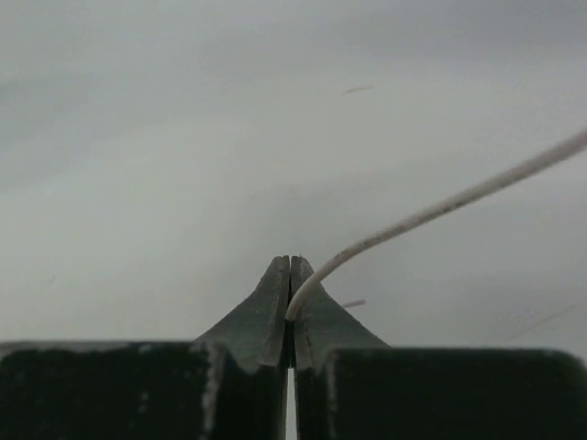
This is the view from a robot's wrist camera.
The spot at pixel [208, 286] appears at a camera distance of 27.2 centimeters.
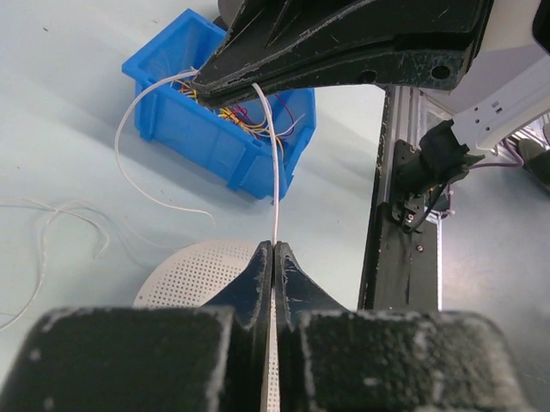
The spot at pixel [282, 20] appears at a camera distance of 15.4 centimeters.
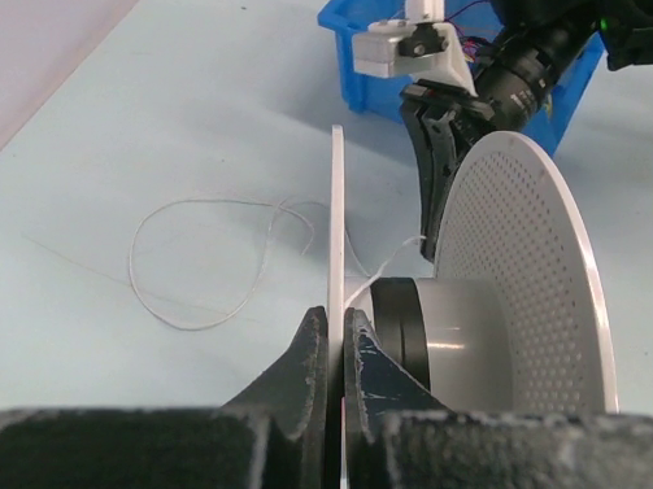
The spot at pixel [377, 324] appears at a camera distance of 17.8 centimeters.
